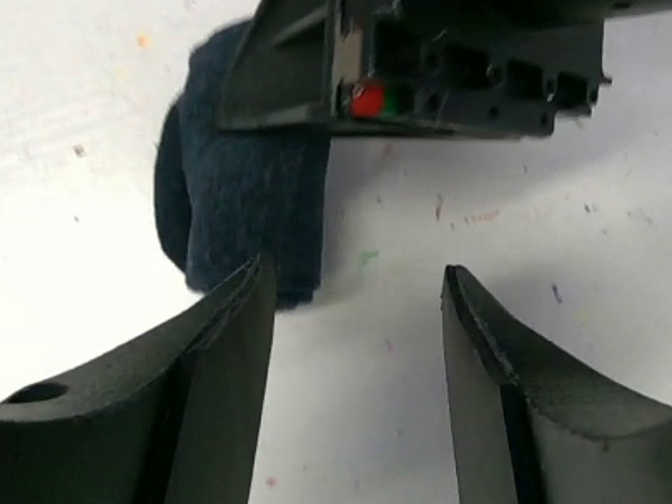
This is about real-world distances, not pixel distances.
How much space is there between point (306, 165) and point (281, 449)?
95 mm

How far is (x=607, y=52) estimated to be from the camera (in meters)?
0.236

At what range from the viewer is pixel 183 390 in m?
0.087

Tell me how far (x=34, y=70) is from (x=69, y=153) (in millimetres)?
31

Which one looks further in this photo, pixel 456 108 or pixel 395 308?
pixel 395 308

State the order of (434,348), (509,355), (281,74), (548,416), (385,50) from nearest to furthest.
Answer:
(548,416)
(509,355)
(385,50)
(281,74)
(434,348)

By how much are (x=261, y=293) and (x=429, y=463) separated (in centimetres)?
11.7

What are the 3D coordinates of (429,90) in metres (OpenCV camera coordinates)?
(0.018, -0.032, 0.125)

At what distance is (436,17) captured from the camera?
0.381 feet

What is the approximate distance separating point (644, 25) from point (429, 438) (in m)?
0.174

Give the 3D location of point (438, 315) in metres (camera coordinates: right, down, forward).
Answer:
(0.036, 0.022, 0.225)

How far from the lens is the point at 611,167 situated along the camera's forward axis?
0.764 ft

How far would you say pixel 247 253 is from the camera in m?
0.186

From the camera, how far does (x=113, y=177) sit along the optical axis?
222 mm

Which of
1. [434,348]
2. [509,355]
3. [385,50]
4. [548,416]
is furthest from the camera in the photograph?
[434,348]

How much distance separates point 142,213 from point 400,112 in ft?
0.410

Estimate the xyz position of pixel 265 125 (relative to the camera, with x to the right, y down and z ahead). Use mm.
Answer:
(-19, -34, 172)

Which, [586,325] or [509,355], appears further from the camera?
[586,325]

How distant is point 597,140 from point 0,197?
0.209 m

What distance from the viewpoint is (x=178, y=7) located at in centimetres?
22.7

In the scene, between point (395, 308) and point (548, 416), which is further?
point (395, 308)

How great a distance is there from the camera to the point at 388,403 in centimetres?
22.2

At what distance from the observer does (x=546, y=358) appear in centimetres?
9.1
